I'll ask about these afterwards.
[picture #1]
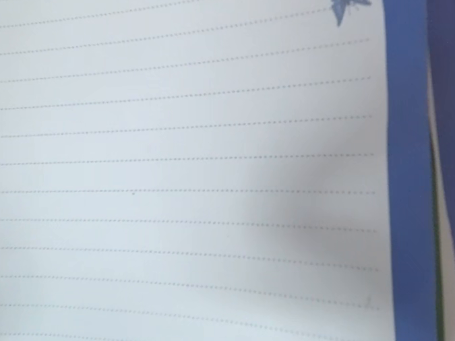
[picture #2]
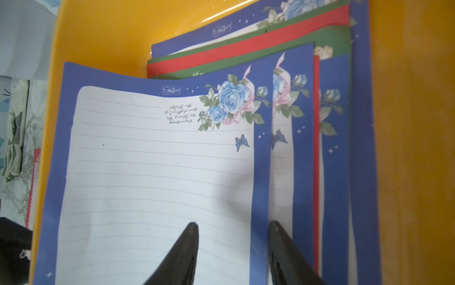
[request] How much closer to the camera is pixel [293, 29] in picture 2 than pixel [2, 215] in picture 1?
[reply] 0.066 m
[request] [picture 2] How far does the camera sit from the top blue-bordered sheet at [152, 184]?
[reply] about 0.122 m
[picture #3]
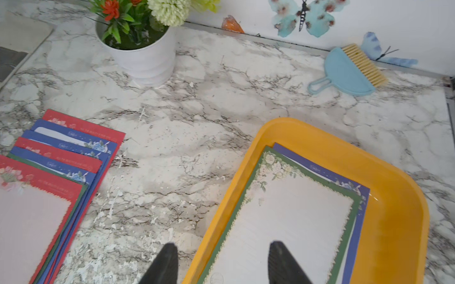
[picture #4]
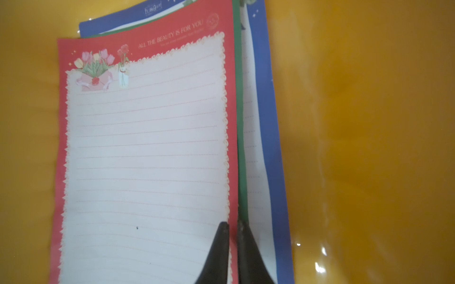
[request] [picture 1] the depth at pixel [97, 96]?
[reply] about 0.151 m
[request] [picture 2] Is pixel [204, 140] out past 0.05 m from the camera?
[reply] yes
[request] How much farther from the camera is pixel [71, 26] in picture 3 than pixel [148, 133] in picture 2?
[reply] 0.351 m
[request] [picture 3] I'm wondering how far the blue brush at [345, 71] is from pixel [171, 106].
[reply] about 0.365 m
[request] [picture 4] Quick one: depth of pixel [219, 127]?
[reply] about 0.106 m
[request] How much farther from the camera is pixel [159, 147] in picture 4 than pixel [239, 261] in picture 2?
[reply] 0.022 m
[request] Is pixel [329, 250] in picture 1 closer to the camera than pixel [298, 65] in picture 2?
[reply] no
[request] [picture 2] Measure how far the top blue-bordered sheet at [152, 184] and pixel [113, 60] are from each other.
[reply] about 0.111 m
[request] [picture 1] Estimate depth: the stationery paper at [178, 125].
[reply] about 0.141 m
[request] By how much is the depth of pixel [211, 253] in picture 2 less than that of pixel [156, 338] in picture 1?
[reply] 0.043 m
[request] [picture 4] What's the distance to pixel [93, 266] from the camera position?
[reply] about 0.133 m
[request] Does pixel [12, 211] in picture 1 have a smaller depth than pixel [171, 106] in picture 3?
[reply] yes
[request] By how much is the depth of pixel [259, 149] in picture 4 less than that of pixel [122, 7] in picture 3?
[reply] 0.191 m
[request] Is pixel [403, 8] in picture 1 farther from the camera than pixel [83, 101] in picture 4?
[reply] no
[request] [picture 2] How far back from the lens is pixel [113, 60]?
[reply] about 0.143 m
